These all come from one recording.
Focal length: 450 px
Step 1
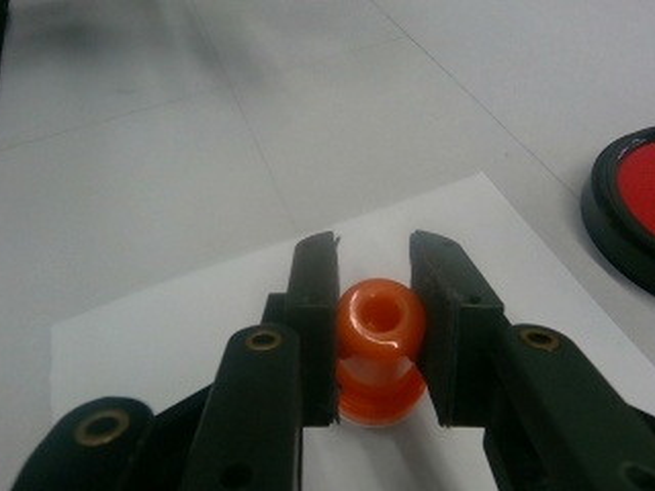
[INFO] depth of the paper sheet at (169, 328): 13.2 centimeters
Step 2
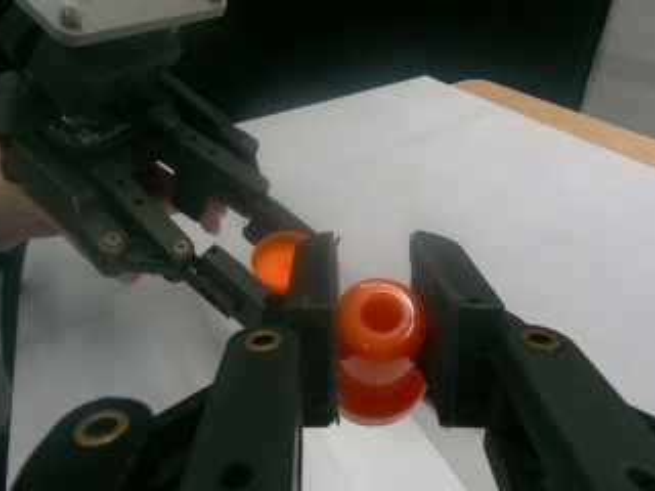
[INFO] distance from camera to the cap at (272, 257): 16.9 centimeters
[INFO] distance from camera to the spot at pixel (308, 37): 74.3 centimeters
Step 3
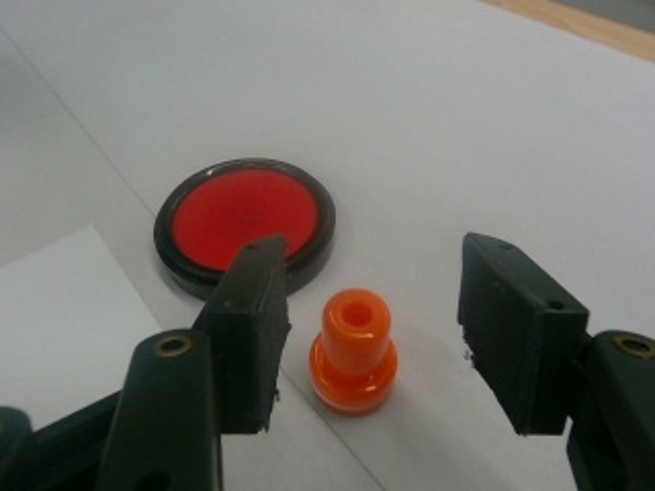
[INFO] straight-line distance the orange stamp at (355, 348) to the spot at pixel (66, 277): 12.0 centimeters
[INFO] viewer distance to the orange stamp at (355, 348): 11.4 centimeters
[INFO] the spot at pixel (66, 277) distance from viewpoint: 16.9 centimeters
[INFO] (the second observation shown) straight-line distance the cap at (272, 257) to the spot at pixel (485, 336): 10.6 centimeters
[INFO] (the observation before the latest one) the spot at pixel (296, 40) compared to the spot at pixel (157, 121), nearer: the spot at pixel (157, 121)
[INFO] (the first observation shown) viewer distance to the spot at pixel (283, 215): 15.5 centimeters
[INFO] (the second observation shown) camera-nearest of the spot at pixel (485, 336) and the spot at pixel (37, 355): the spot at pixel (485, 336)
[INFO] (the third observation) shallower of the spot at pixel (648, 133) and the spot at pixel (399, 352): the spot at pixel (399, 352)
